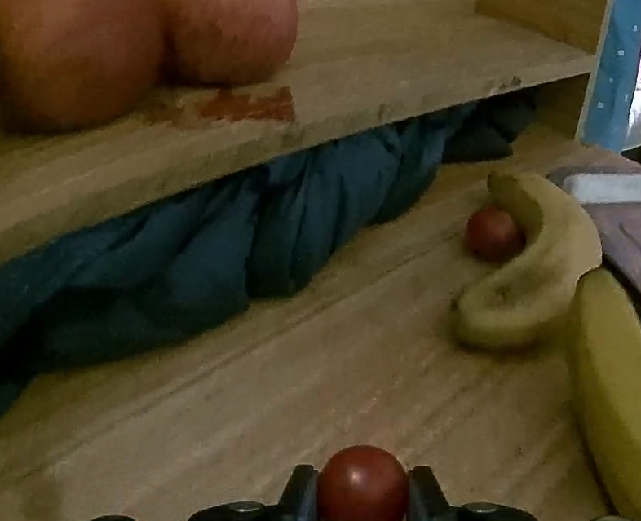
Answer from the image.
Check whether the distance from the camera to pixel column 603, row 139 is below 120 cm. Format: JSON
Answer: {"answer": true}
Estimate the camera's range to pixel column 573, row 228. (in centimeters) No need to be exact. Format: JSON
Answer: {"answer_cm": 25}
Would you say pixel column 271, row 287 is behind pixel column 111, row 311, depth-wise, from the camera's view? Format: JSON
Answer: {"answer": true}
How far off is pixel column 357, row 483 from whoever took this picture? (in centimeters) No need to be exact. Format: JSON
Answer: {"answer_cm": 15}
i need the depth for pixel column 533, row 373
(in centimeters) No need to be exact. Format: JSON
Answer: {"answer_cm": 22}
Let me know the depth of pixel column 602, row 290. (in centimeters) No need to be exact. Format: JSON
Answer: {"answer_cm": 19}
